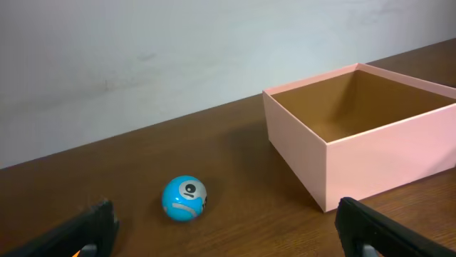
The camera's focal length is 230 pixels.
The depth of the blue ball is 29 centimetres.
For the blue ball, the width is 6 centimetres.
